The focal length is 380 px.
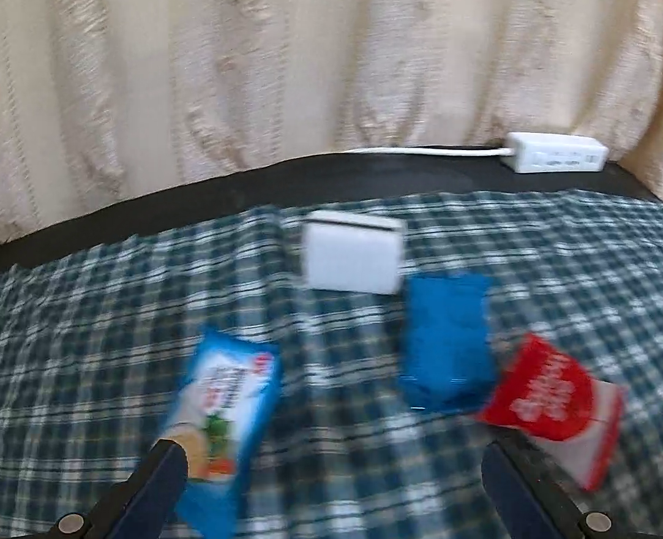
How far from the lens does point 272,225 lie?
12.17 inches

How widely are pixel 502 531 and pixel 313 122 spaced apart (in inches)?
15.03

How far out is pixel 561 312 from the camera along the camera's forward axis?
0.777 feet

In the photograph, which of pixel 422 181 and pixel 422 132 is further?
pixel 422 132

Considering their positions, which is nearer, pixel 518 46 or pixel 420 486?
pixel 420 486

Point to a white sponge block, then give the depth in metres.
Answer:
(353, 257), 0.235 metres

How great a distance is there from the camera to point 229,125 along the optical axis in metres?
0.358

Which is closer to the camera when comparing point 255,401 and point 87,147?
point 255,401

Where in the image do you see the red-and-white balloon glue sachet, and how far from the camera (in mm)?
(555, 401), 160 mm

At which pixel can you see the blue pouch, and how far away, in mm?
[448, 346], 190 mm

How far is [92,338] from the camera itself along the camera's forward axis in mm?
229

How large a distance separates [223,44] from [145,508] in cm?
35.3

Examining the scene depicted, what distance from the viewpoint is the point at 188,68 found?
0.302m

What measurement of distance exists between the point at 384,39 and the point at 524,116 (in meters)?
0.212

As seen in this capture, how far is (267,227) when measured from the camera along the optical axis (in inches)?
12.04

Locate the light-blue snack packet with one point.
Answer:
(224, 419)

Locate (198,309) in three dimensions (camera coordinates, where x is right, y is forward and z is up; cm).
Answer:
(-9.1, 24.6, -2.5)

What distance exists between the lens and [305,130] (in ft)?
1.257

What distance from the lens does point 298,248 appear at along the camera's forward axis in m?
0.291

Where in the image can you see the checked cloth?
[29,364]

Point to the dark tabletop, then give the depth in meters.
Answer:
(224, 187), 0.376 meters

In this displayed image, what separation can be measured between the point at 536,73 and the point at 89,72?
47.3 centimetres

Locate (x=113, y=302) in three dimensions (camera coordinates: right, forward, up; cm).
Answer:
(-16.8, 25.6, -2.0)
